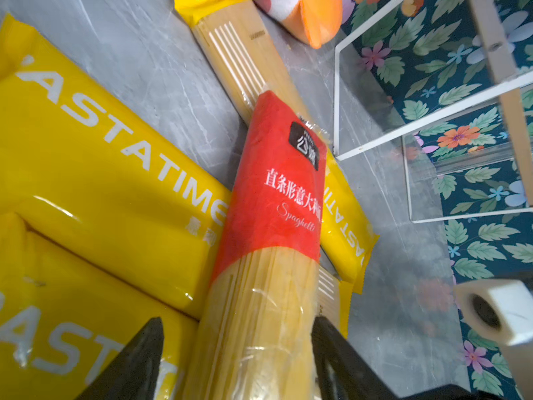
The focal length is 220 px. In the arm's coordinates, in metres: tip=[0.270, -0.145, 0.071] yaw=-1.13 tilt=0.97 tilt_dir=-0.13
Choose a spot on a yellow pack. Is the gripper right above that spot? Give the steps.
Yellow pack: at (50, 318)
Going straight down, the gripper lands at: (206, 322)
Error right in the image ≈ -0.063 m
Error up in the image ≈ 0.007 m
Image right, in the arm's axes = (cos(yaw), sin(yaw)) = (cos(-1.13), sin(-1.13)) = (0.427, -0.904)
Image up, in the arm's axes = (-sin(yaw), cos(yaw)) = (0.904, 0.427)
Move = error right · image right + error up · image up = -0.063 · (0.427, -0.904) + 0.007 · (0.904, 0.427) = (-0.021, 0.060) m
Target = tip + move = (0.270, -0.145) + (-0.021, 0.060) = (0.249, -0.085) m
Length of the move = √((-0.021)² + 0.060²) = 0.064 m
Lined up (within 0.02 m)? 0.064 ≥ 0.02, so no
